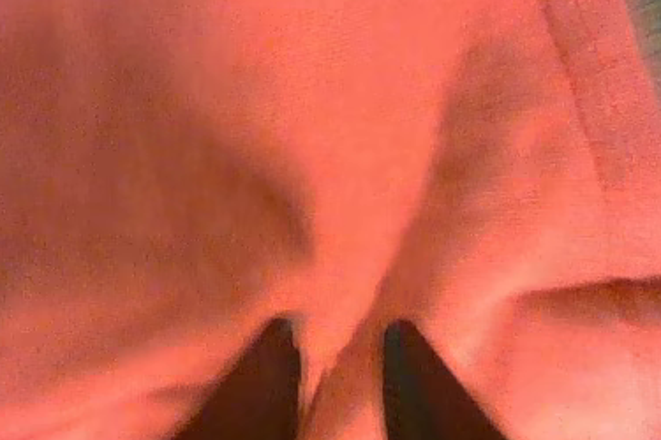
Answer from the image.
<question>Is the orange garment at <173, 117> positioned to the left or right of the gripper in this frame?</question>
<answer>Left.</answer>
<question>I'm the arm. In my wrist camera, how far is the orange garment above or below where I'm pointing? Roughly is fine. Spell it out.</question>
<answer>Up four centimetres.</answer>
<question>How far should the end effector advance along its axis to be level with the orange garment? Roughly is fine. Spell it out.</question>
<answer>Five centimetres.</answer>
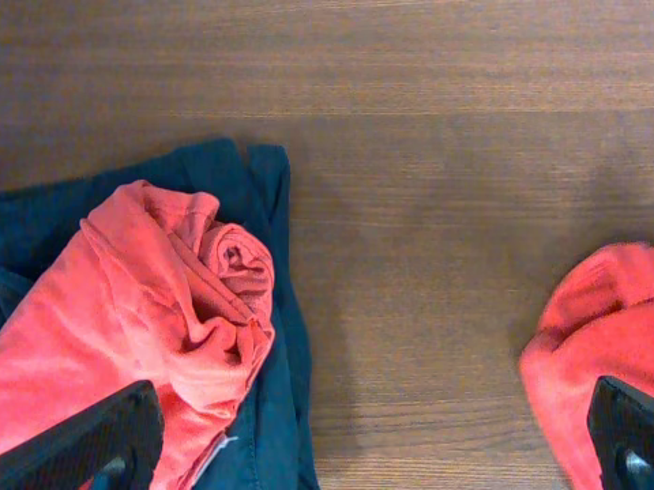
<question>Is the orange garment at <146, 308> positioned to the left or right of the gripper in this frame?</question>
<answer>Left.</answer>
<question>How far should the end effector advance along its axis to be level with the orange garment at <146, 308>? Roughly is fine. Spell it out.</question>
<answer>Fourteen centimetres.</answer>
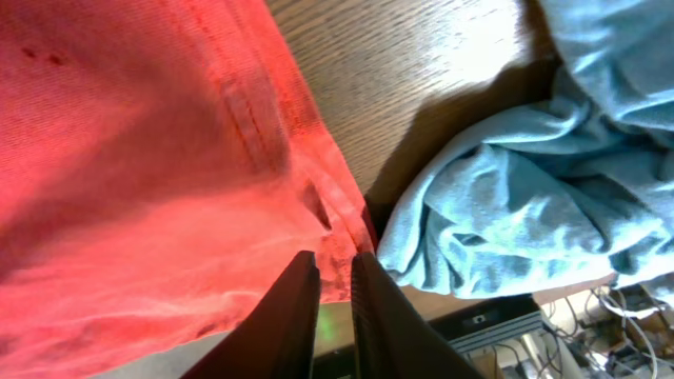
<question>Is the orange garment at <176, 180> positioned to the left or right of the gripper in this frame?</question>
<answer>Left.</answer>
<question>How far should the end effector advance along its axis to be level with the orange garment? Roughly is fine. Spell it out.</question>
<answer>Five centimetres.</answer>
